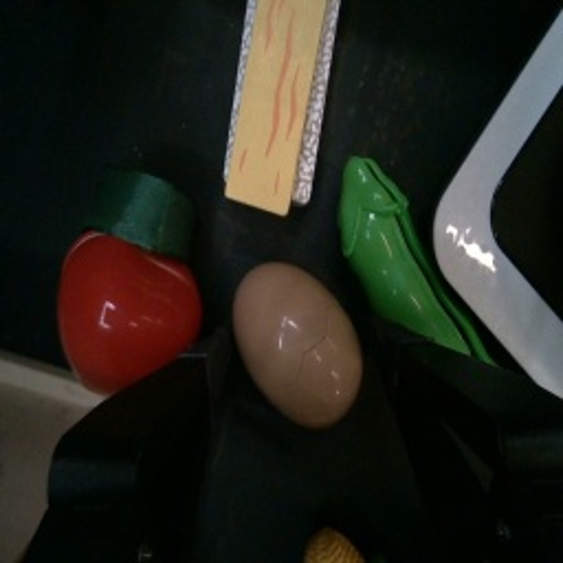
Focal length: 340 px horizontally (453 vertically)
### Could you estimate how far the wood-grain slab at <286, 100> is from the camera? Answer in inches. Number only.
5.3

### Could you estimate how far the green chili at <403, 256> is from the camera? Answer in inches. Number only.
5.5

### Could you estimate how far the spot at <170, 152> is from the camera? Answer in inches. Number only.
6.7

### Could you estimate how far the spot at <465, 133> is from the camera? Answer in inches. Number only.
6.6

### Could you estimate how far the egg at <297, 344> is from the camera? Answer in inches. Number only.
5.1

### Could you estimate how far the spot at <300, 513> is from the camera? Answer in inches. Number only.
7.1

